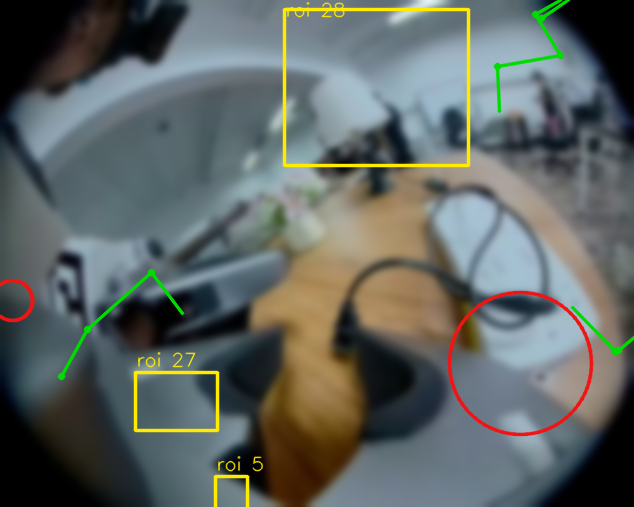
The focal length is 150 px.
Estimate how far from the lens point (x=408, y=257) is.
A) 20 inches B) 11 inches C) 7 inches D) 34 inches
C) 7 inches
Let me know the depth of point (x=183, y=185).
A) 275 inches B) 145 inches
B) 145 inches
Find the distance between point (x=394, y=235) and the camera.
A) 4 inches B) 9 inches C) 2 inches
B) 9 inches
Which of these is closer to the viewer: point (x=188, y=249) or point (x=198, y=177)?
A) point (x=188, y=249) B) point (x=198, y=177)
A) point (x=188, y=249)
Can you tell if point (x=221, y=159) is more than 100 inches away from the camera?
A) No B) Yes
B) Yes
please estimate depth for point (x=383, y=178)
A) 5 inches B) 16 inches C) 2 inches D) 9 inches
B) 16 inches
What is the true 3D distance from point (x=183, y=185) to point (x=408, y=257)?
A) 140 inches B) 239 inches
B) 239 inches
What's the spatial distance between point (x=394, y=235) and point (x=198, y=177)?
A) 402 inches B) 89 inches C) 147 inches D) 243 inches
D) 243 inches
